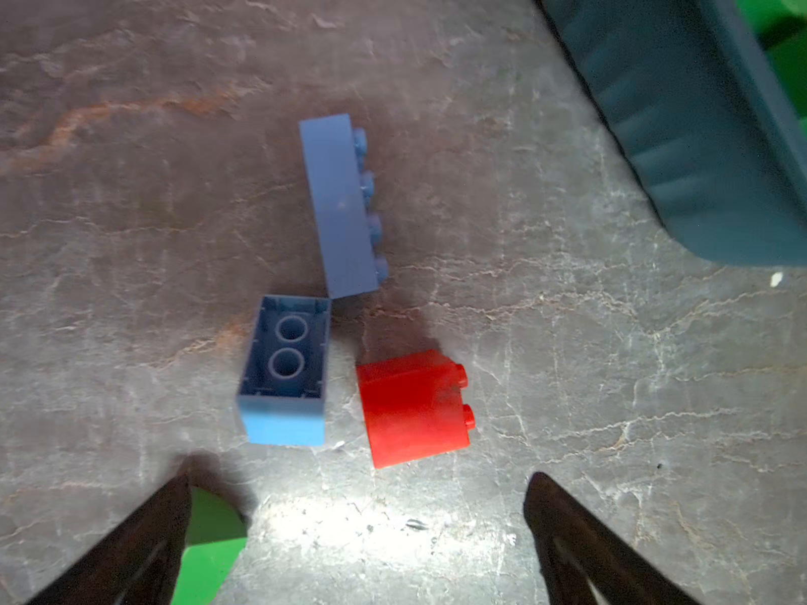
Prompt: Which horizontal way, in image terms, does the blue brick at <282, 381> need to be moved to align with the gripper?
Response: right

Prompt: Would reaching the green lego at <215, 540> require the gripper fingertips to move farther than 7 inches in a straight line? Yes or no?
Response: No.

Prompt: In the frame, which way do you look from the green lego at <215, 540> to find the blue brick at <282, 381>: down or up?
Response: up

